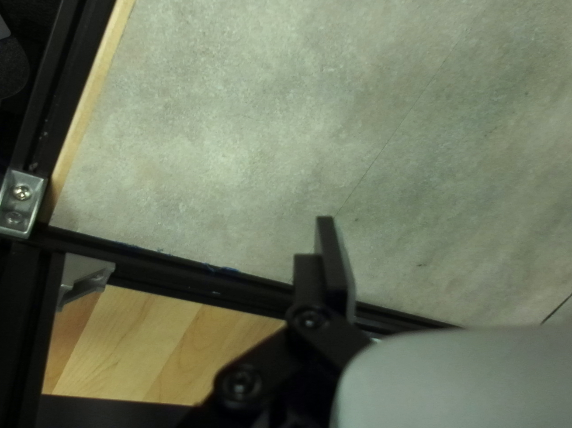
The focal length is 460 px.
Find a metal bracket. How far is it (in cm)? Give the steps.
Location: (23, 186)
Edges: (8, 235), (28, 174)
Apparent size = √((28 − 8)² + (235 − 174)²) = 64 px
True size ≈ 3.4 cm
Distance from the camera = focal length × true size ÷ apparent size = 460 × 3.4 ÷ 64 = 24.4 cm
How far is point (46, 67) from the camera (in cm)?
22.5
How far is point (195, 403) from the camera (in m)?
0.42
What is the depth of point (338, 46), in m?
0.25
